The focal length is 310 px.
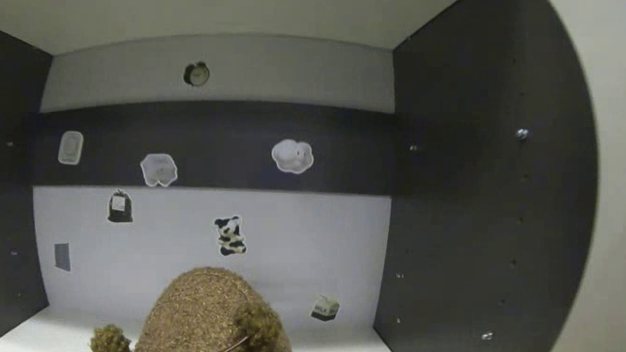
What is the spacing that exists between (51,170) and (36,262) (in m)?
0.158

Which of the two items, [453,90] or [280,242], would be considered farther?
[280,242]

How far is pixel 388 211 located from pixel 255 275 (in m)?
0.205

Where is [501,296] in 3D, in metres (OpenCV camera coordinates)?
(0.153, 0.099, 0.185)

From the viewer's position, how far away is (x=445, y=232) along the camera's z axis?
28.0cm

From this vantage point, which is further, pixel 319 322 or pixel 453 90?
pixel 319 322

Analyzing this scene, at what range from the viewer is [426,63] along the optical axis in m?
0.326

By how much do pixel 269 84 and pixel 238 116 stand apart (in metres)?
0.064

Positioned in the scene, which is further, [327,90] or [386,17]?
[327,90]

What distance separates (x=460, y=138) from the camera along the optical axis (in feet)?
0.881

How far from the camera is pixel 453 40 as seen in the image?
0.269 metres

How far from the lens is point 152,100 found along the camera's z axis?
0.344 m

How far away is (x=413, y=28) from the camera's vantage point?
0.333 metres

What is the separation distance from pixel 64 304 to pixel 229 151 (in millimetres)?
373

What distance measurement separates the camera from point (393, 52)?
16.20 inches

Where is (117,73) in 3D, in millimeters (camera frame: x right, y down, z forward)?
(-261, -174, 331)

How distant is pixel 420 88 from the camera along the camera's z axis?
1.132 feet

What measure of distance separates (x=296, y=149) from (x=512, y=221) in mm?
266

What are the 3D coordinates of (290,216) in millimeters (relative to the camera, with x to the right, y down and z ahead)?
(-28, 59, 376)

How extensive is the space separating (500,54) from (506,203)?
0.144 meters

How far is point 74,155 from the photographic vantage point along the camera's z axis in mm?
315
